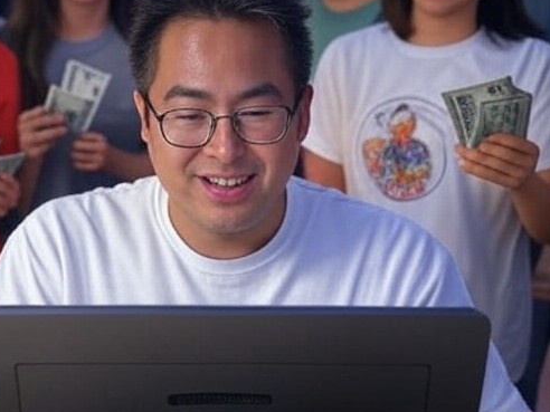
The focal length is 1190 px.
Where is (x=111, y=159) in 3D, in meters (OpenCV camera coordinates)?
(-0.42, -0.12, 3.05)

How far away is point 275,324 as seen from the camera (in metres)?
1.22

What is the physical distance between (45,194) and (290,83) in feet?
5.42

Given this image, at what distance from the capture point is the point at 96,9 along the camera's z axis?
10.5ft

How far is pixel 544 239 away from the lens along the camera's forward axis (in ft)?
8.50

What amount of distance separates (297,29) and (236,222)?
0.29 meters

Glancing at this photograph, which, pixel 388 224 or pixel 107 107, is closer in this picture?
pixel 388 224

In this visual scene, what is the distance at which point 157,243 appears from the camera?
177 cm

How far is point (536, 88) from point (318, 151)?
0.50 meters

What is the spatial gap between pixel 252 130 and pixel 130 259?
0.29 meters

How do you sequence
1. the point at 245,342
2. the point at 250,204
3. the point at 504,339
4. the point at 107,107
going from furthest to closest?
the point at 107,107 → the point at 504,339 → the point at 250,204 → the point at 245,342

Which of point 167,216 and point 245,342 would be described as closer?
point 245,342

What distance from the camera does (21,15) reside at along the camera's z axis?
316 cm

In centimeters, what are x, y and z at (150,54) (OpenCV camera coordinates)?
(-18, -22, 168)

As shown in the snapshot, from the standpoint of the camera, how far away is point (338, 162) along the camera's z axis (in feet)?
8.87

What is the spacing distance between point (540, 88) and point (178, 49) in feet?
3.92

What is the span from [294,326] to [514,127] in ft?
4.31

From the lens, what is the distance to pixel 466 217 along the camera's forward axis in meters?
2.58

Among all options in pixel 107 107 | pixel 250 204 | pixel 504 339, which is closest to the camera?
pixel 250 204

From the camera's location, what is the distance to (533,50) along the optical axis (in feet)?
8.63

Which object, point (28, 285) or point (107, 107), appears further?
point (107, 107)

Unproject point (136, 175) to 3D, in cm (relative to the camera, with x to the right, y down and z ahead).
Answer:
(-36, -8, 309)

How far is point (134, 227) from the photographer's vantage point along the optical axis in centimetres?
179
